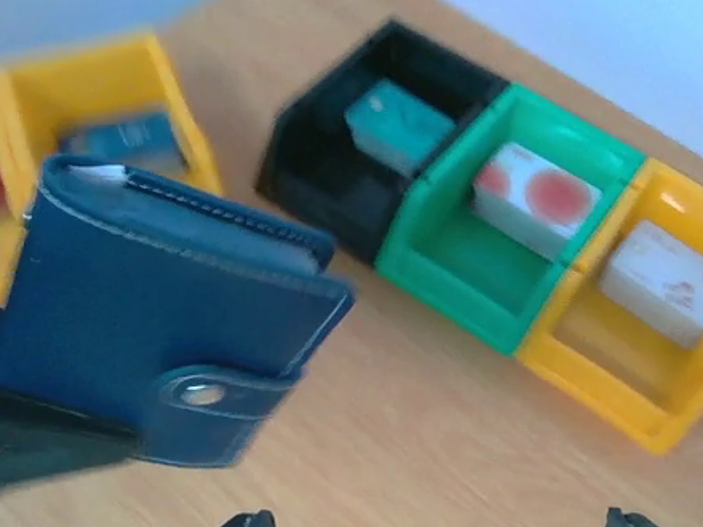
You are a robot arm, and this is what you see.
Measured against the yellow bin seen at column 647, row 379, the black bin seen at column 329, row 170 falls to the left in the image.
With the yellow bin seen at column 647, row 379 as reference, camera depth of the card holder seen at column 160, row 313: closer.
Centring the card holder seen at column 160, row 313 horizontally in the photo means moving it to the right.
